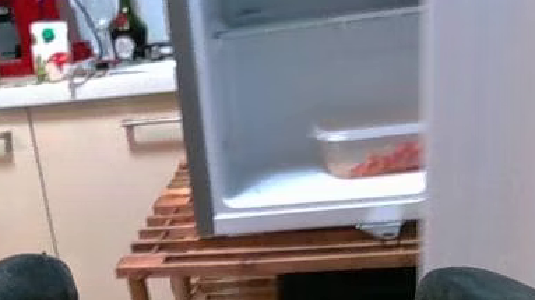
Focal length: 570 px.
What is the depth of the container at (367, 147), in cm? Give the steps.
Physical size ≈ 6.2 cm
Edge pixels: (367, 127), (369, 176)
Size in the image = √((369 - 367)² + (176 - 127)²) = 49 px
Depth = focal length · physical size / size in the image = 570 · 6.2 / 49 = 72.1 cm
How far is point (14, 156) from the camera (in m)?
1.08
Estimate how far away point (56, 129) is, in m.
1.05
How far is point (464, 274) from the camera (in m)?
0.10
